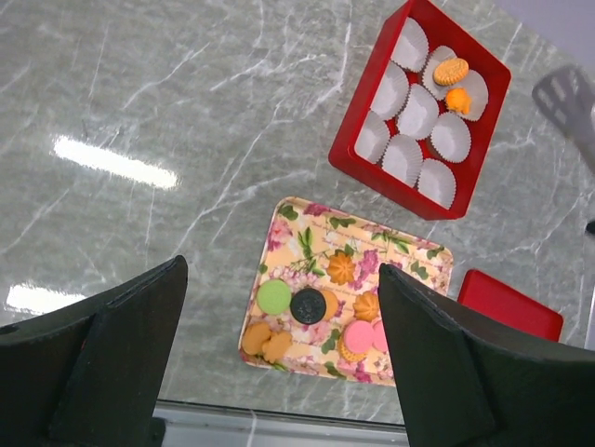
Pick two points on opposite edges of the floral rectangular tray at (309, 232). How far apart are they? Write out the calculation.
Actual size ~ 21.3 cm
Edge pixels: (326, 375), (368, 221)
Size in pixels = sqrt((368 - 326)**2 + (375 - 221)**2) = 160 px
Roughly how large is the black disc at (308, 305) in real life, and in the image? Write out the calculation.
Actual size ~ 4.5 cm
Edge pixels: (308, 288), (308, 324)
Size in pixels = 324 - 288 = 36 px
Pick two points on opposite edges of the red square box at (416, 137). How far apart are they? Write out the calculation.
Actual size ~ 25.9 cm
Edge pixels: (390, 199), (462, 29)
Size in pixels = sqrt((462 - 390)**2 + (199 - 29)**2) = 185 px
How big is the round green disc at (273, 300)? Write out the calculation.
Actual size ~ 4.3 cm
Edge pixels: (273, 279), (273, 314)
Size in pixels = 314 - 279 = 35 px
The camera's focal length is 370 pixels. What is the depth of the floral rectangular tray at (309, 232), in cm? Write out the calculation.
Depth = focal length * actual size / size in pixels = 370 * 21.3 / 160 = 49.3 cm
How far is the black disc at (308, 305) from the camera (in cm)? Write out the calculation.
Depth = focal length * actual size / size in pixels = 370 * 4.5 / 36 = 46.2 cm
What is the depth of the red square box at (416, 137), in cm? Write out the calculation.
Depth = focal length * actual size / size in pixels = 370 * 25.9 / 185 = 51.8 cm
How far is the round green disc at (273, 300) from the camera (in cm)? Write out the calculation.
Depth = focal length * actual size / size in pixels = 370 * 4.3 / 35 = 45.5 cm
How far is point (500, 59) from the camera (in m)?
0.617
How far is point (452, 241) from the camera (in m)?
0.573
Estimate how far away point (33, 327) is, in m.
0.077
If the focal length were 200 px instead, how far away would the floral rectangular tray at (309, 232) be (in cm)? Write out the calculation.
Depth = focal length * actual size / size in pixels = 200 * 21.3 / 160 = 26.6 cm
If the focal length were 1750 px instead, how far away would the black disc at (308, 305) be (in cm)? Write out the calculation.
Depth = focal length * actual size / size in pixels = 1750 * 4.5 / 36 = 218.8 cm
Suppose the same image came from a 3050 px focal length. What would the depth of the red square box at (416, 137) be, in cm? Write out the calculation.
Depth = focal length * actual size / size in pixels = 3050 * 25.9 / 185 = 427.0 cm
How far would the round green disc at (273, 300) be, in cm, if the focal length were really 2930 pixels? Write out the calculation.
Depth = focal length * actual size / size in pixels = 2930 * 4.3 / 35 = 360.0 cm
